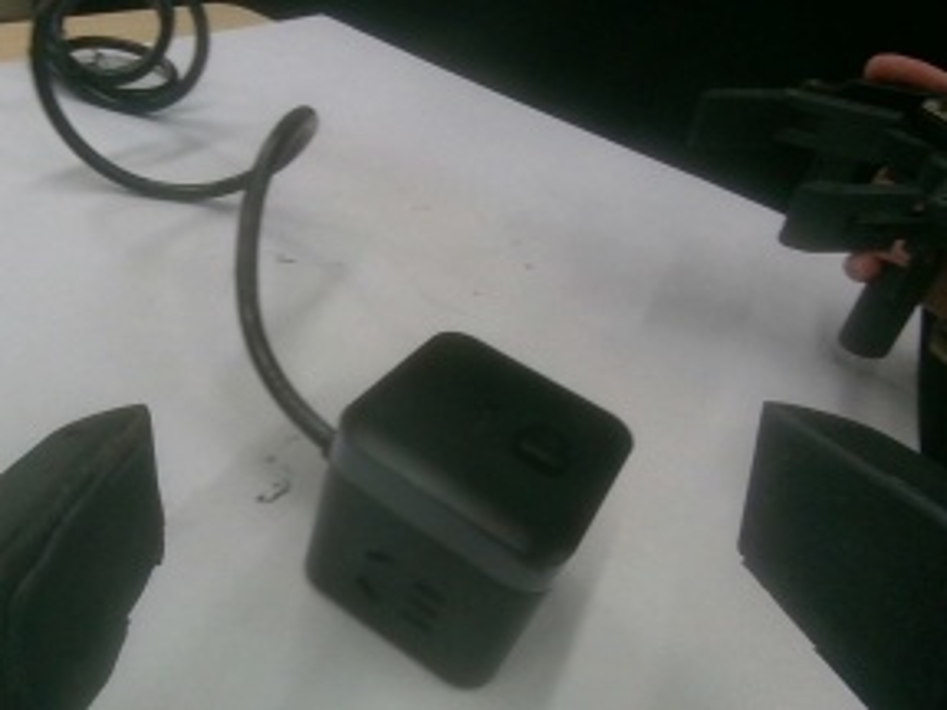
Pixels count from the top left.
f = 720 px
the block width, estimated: 5.7 centimetres
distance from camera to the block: 15.1 centimetres
